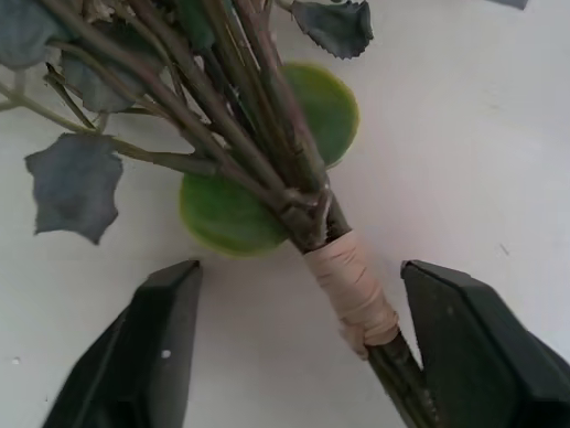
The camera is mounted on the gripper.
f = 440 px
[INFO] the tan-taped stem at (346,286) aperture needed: 1.2 cm.
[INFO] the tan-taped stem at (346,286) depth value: 9.4 cm.
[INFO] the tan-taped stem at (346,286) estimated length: 2.6 cm.
